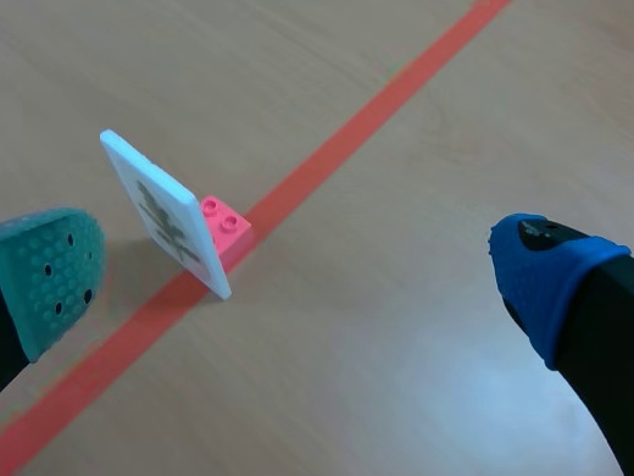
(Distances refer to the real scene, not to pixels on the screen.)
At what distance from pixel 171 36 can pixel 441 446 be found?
336mm

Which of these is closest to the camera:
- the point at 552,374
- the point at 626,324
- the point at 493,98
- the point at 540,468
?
the point at 626,324

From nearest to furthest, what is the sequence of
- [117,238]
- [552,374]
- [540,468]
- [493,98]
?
[540,468] → [552,374] → [117,238] → [493,98]

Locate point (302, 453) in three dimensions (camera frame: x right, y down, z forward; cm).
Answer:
(-0.6, 10.0, 22.6)

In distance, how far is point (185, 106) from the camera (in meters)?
0.329

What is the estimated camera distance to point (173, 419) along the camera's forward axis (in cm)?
23.3

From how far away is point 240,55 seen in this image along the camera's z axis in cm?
35.4

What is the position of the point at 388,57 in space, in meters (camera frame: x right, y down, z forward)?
(0.054, -0.137, 0.354)

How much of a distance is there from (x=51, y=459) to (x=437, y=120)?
0.291 metres

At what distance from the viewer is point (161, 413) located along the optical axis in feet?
0.769

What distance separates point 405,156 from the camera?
1.015 feet

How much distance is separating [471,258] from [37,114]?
0.980 feet

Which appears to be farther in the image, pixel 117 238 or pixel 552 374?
pixel 117 238

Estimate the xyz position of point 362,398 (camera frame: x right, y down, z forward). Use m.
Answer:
(0.023, 0.079, 0.238)

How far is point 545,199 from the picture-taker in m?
0.294

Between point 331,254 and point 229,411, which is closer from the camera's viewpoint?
point 229,411

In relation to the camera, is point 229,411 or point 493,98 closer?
point 229,411

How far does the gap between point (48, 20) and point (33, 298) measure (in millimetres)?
367

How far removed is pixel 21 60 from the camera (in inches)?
13.78

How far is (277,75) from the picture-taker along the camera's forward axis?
0.344m

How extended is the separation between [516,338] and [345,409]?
9.9 centimetres

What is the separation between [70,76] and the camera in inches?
13.47

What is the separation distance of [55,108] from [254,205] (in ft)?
0.527
